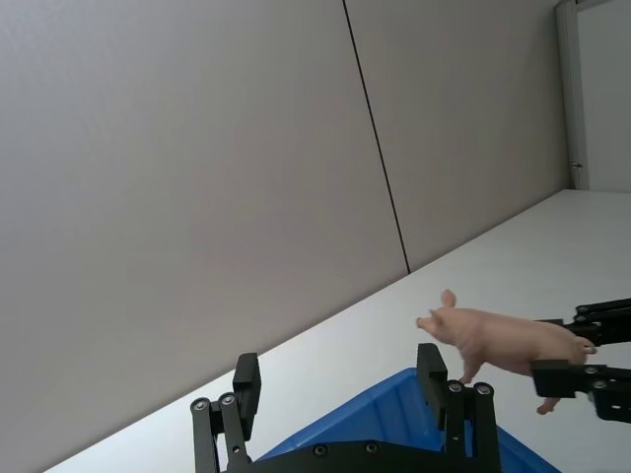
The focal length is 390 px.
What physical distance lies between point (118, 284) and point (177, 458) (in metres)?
0.204

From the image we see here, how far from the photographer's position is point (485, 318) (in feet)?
0.747

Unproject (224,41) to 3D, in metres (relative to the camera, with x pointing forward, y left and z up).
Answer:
(0.474, 0.114, 0.232)

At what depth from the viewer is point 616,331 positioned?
22.3cm

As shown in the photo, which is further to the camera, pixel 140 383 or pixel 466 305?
pixel 466 305

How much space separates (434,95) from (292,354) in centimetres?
45.7

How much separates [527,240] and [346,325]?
342 millimetres

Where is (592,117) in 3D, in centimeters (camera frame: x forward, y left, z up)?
(71.3, -51.0, 20.9)

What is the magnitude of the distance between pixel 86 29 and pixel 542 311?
610 millimetres

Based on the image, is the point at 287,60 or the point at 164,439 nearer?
the point at 164,439

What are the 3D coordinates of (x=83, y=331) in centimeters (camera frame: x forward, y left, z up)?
(44.4, 27.0, -11.7)

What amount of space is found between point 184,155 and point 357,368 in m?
0.332

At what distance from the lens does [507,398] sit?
367 mm

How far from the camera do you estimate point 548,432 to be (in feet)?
1.063

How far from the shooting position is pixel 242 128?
0.499 m

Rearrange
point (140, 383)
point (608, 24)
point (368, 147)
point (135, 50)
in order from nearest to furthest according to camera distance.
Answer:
point (135, 50)
point (140, 383)
point (368, 147)
point (608, 24)

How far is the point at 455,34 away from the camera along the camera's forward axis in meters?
0.622

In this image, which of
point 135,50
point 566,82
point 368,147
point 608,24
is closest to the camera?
point 135,50

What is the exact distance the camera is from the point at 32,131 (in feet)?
1.308

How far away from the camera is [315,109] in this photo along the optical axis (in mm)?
541

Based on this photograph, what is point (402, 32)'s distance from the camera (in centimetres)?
58.2

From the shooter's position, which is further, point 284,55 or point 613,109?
point 613,109

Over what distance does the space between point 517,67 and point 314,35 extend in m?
0.401
